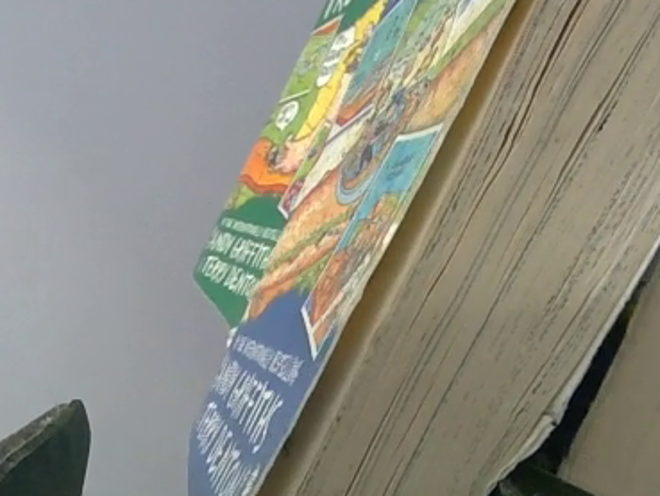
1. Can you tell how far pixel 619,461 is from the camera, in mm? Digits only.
129
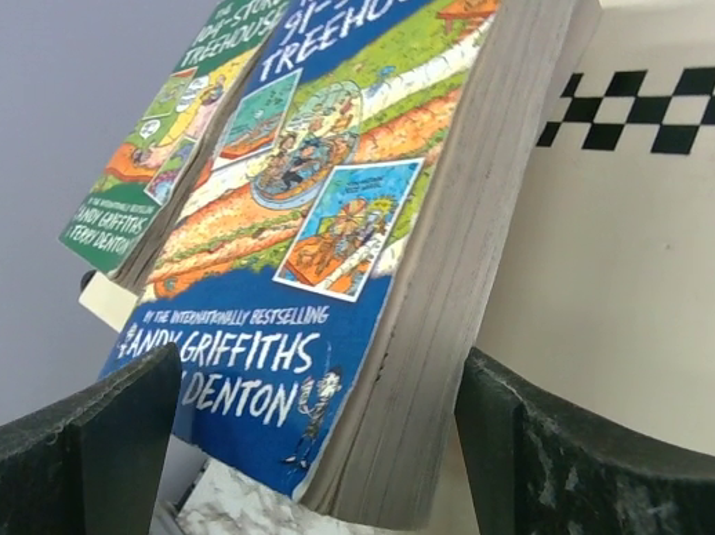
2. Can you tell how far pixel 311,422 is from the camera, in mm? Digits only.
116
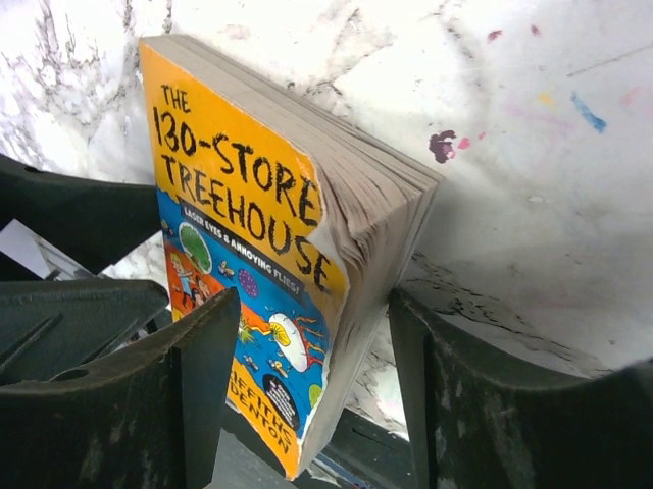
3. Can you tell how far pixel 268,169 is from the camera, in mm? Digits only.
127
